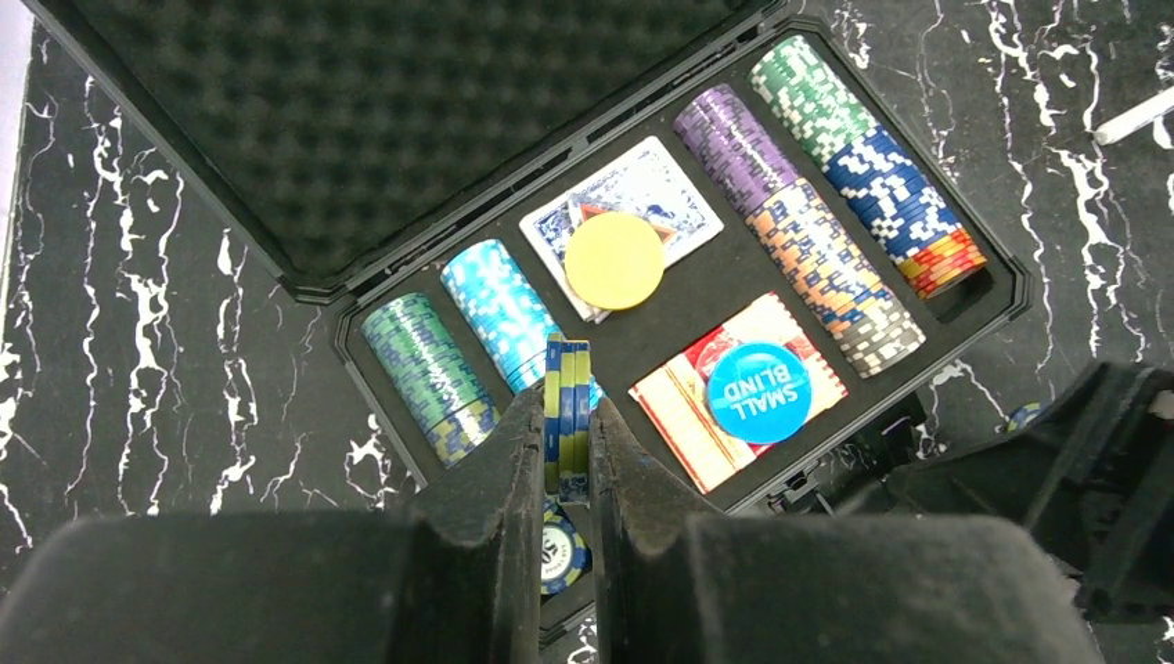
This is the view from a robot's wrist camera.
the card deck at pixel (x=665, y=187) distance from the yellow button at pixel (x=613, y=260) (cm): 5.4
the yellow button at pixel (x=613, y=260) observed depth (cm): 30.2
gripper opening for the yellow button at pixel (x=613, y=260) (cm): 5.1
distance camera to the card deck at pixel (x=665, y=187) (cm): 32.2
